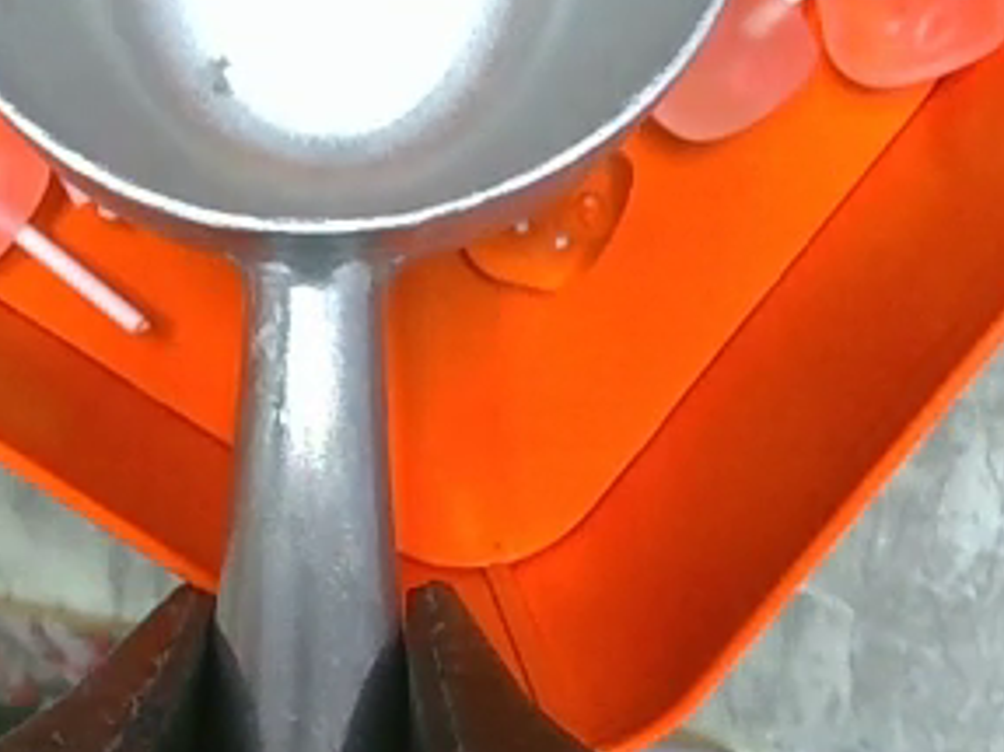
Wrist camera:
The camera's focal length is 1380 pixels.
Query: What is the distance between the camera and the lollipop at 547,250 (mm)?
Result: 184 millimeters
